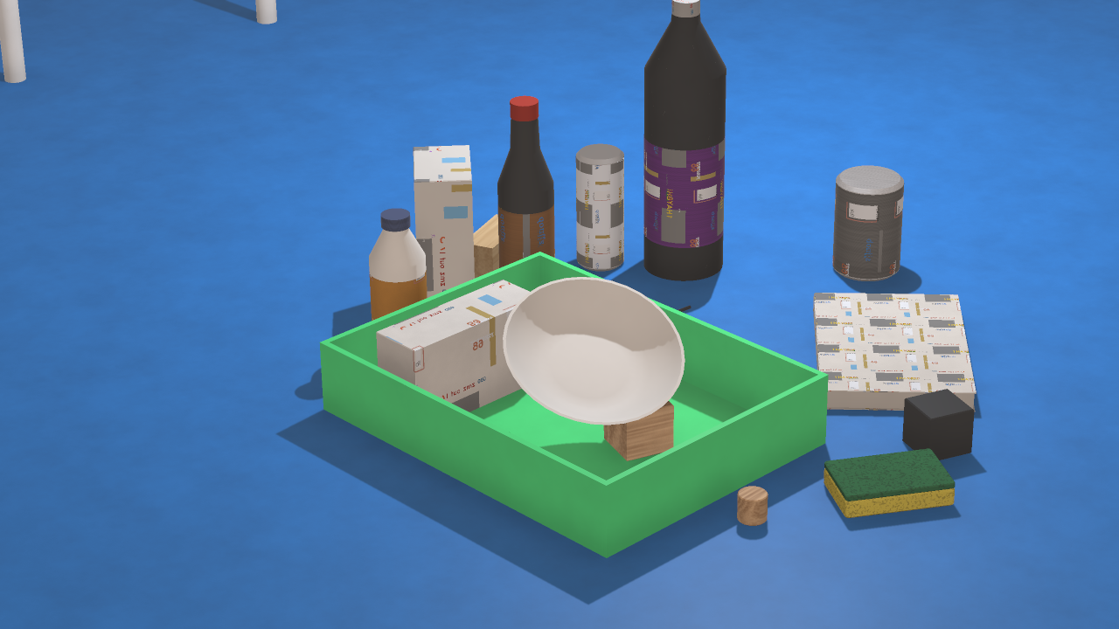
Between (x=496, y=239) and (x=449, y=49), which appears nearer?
(x=496, y=239)

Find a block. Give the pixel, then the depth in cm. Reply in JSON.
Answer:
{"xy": [938, 424], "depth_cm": 245.2}

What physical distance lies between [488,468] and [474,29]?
1.28 m

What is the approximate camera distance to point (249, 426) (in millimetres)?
2549

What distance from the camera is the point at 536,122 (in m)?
2.70

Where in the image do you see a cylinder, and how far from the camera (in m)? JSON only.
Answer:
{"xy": [752, 506], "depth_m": 2.357}

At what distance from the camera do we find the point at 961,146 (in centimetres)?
317.4

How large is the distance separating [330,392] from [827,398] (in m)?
0.49

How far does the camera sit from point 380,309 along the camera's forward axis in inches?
104.15

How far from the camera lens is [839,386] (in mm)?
2565

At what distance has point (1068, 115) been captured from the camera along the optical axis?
3260mm

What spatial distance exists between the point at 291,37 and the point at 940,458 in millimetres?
1405

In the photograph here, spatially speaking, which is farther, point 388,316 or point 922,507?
point 388,316

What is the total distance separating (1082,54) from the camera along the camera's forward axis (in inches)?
136.07

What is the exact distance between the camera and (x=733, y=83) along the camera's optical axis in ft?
11.07

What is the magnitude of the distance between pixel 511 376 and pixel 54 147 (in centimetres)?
88.4

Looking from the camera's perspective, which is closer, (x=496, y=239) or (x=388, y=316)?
(x=388, y=316)

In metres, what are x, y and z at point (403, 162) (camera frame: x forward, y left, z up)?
(3.147, 0.190, 0.185)

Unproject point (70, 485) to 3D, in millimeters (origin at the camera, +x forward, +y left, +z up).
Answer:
(2448, 464, -162)
